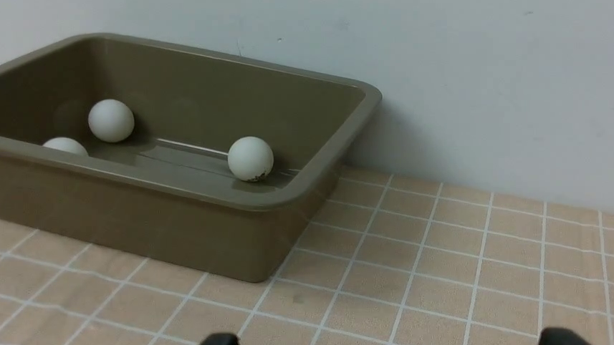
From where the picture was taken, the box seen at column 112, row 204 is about 46 cm away.
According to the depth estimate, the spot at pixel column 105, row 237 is 50 cm from the camera.
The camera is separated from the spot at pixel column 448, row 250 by 51 cm.
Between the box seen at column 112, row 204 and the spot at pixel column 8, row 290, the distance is 9 cm.
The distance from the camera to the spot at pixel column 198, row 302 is 45 cm.
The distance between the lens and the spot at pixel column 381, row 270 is 49 cm.
